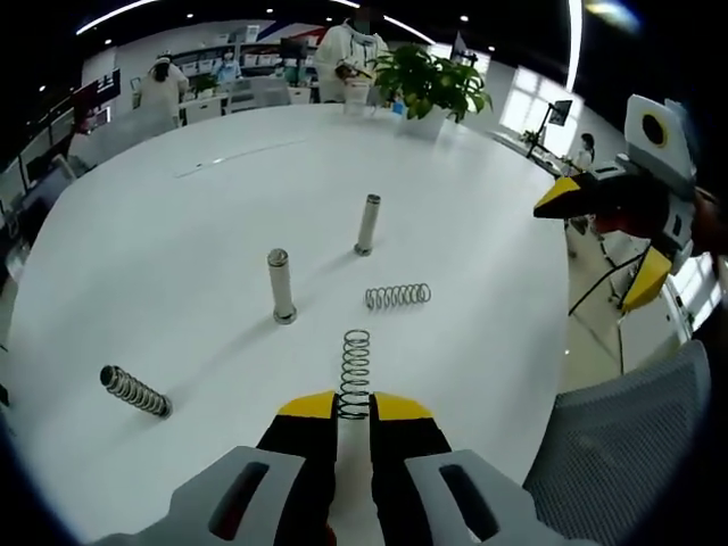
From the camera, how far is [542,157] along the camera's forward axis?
2022mm

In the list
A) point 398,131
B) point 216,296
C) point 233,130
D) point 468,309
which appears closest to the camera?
point 216,296

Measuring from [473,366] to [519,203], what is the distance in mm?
464

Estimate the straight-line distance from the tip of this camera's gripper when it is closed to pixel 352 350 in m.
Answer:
0.045

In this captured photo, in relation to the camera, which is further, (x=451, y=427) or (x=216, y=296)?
(x=216, y=296)

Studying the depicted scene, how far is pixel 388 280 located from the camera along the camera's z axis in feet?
0.681

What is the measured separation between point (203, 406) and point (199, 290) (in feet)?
0.315

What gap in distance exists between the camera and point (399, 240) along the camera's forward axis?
249mm

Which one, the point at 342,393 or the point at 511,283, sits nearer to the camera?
the point at 342,393

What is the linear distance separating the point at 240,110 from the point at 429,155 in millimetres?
2620

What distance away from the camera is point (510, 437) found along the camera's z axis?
0.124 meters

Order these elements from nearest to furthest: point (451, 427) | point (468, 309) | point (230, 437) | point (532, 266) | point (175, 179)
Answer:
point (230, 437), point (451, 427), point (468, 309), point (532, 266), point (175, 179)

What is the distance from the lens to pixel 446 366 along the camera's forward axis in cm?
16.0

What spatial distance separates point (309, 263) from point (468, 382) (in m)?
0.161

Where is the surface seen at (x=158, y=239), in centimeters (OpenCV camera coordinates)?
(-22.3, -5.0, 19.7)

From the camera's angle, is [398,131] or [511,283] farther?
[398,131]

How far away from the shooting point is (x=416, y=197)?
328 millimetres

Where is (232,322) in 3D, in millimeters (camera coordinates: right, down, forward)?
(-91, 28, 156)

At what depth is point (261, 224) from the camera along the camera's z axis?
233 millimetres

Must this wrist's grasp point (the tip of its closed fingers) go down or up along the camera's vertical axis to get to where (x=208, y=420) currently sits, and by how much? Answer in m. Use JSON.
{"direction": "down", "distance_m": 0.024}

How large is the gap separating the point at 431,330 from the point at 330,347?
7.9cm

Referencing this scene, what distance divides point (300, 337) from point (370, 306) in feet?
0.191

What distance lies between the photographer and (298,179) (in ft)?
1.031

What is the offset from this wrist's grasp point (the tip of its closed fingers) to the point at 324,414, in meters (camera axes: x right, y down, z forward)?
(-0.016, -0.008, -0.033)

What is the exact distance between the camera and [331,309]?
0.584 ft

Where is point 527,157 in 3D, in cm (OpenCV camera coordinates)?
(192.0, -143.5, 194.7)

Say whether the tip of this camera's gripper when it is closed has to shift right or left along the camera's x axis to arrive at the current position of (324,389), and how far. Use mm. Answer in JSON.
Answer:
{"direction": "left", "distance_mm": 24}
